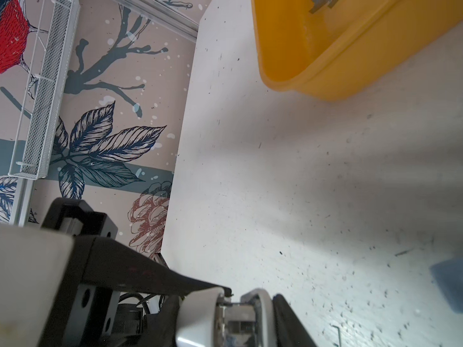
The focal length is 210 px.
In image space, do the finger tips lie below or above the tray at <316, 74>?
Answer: below
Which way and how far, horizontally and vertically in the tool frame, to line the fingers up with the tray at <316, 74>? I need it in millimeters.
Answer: 62 to the right, 86 up
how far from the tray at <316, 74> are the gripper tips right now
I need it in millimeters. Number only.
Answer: 142
